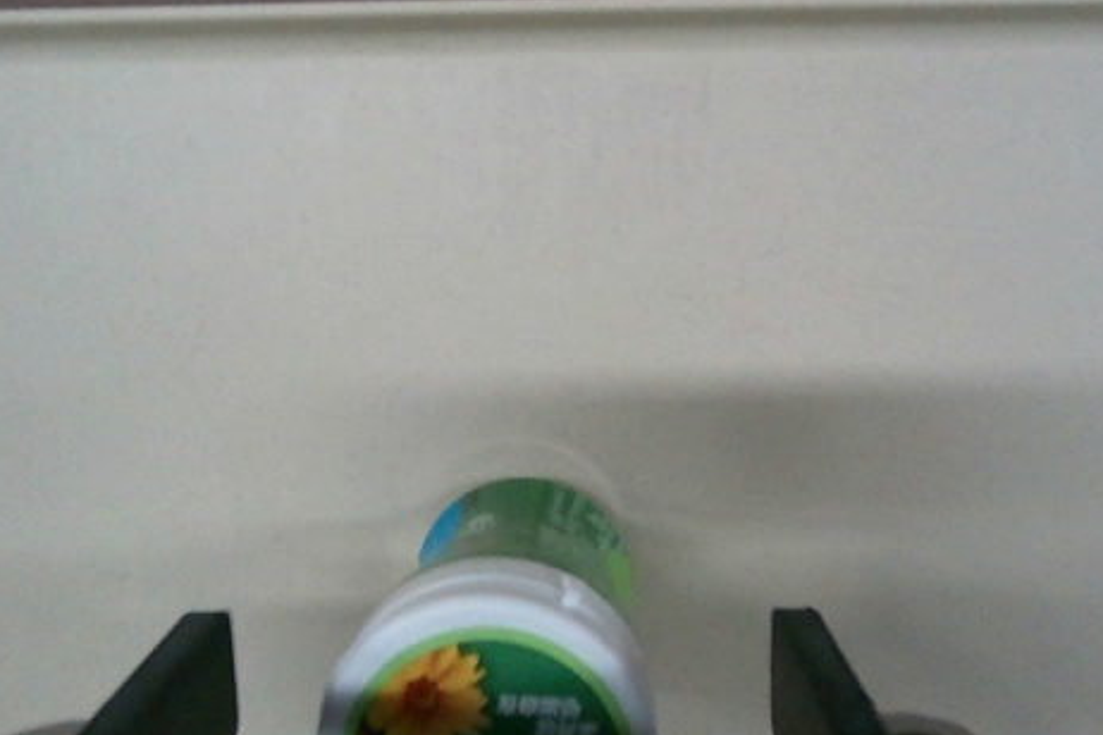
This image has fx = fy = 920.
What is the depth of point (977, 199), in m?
0.22
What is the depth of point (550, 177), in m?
0.22
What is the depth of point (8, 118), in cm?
22.4
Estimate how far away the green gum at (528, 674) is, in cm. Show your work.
True size ≈ 4.9 cm
Opposite edges: (333, 674), (641, 674)
Size in the image = 641 - 333 = 308 px
Depth = focal length × true size / size in the image = 920 × 4.9 / 308 = 14.6 cm
